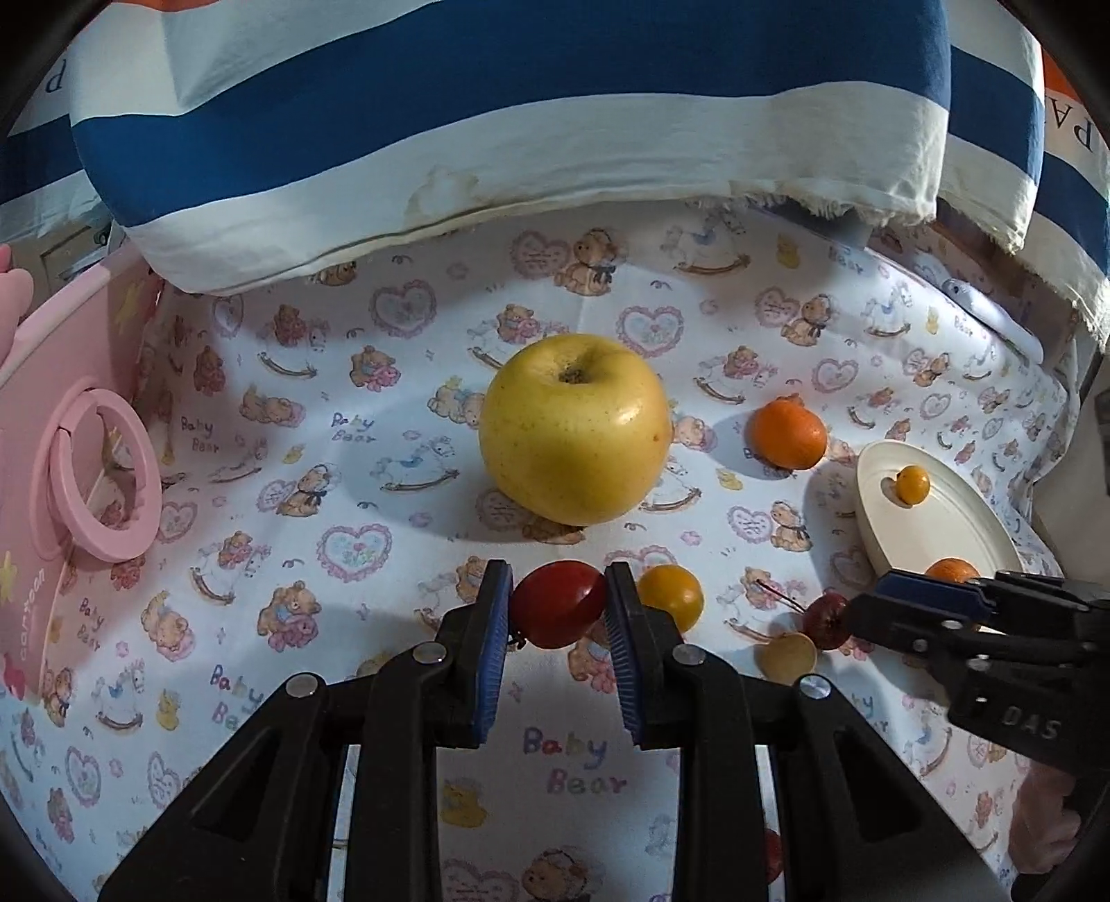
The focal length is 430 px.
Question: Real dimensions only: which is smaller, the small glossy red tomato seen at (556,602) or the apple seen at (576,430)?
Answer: small glossy red tomato

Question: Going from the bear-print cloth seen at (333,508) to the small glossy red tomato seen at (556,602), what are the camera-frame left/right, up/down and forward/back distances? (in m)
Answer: right 0.110; down 0.014; back 0.083

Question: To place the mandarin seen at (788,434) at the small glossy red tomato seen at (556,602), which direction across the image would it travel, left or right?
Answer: left

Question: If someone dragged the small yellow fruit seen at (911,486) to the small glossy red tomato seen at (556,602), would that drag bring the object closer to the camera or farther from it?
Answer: closer

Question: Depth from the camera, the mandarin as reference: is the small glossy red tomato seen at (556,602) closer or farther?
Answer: closer

